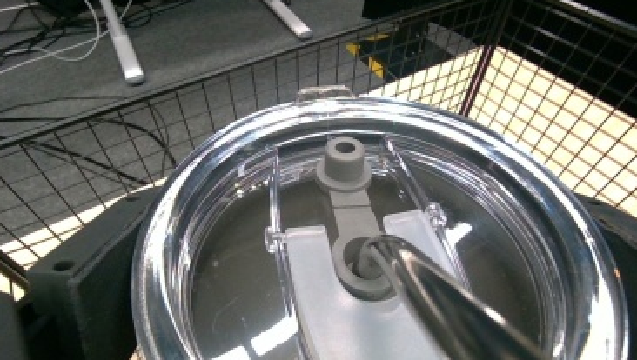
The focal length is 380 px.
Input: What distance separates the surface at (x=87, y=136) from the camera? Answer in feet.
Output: From the lens, the surface at (x=87, y=136) is about 4.2 feet away.
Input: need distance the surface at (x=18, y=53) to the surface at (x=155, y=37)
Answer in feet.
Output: The surface at (x=18, y=53) and the surface at (x=155, y=37) sit about 1.8 feet from each other.
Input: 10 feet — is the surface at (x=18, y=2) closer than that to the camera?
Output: yes
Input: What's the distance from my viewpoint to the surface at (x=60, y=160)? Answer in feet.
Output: The surface at (x=60, y=160) has a depth from the camera of 4.0 feet.
